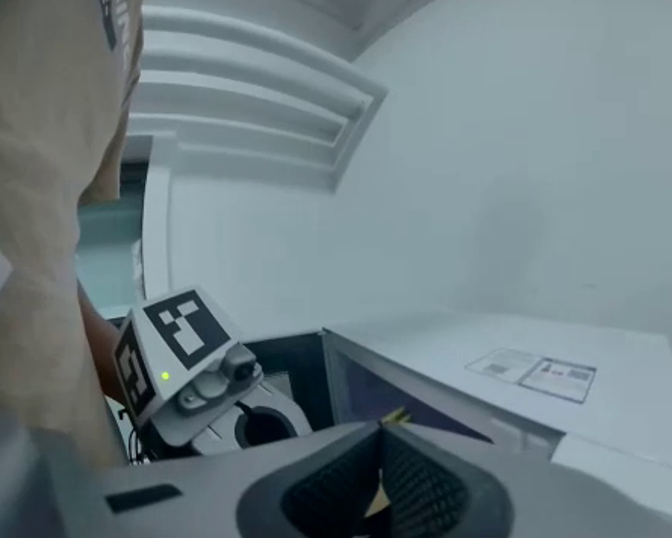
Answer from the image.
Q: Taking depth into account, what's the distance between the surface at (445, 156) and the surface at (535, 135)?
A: Measured point to point, the surface at (445, 156) and the surface at (535, 135) are 337 millimeters apart.
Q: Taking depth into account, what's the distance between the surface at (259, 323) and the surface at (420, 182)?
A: Measured point to point, the surface at (259, 323) and the surface at (420, 182) are 1025 millimeters apart.
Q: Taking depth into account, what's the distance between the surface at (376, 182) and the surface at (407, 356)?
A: Measured point to point, the surface at (376, 182) and the surface at (407, 356) are 1074 millimeters apart.
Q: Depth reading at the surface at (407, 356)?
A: The surface at (407, 356) appears at a camera distance of 206 millimeters.
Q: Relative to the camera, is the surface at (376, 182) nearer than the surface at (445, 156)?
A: No
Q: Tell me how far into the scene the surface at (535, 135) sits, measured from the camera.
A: The camera depth at the surface at (535, 135) is 512 millimeters.
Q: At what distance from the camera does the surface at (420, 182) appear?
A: The depth of the surface at (420, 182) is 904 millimeters.
